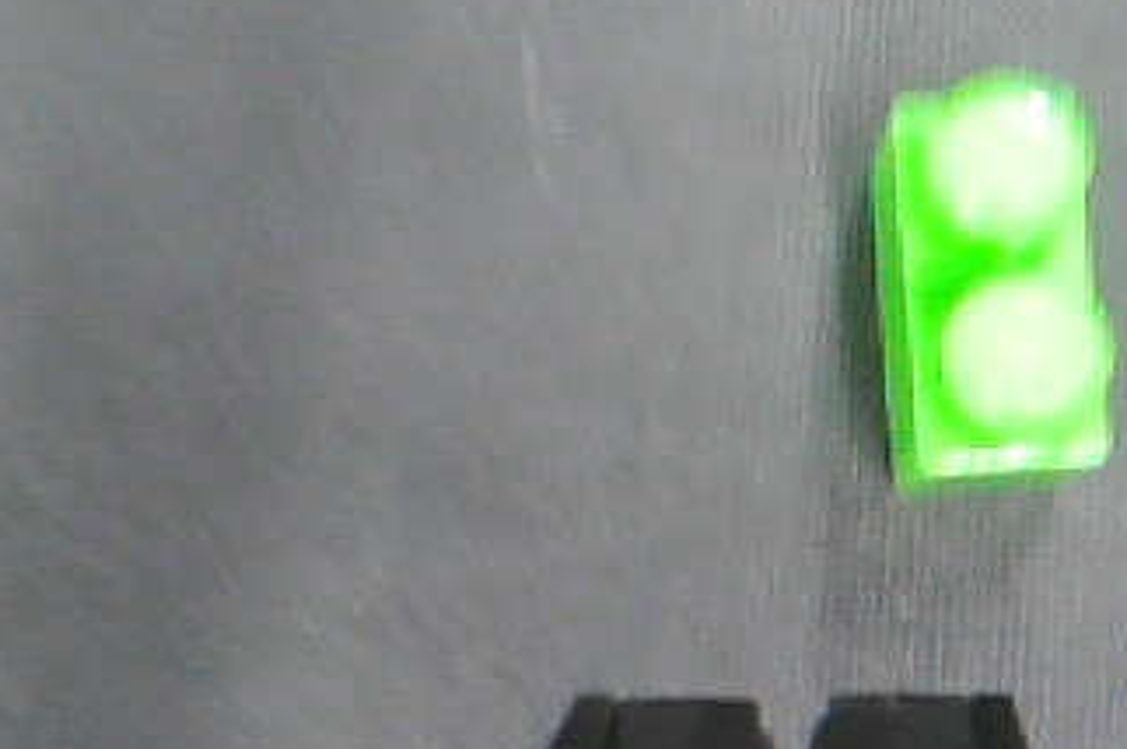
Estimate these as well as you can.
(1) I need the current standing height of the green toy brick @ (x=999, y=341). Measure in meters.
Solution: 0.051 m.
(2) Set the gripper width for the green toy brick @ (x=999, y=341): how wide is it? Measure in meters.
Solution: 0.037 m.
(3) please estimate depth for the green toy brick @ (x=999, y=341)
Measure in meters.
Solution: 0.272 m.
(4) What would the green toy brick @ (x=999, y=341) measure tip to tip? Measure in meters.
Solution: 0.065 m.
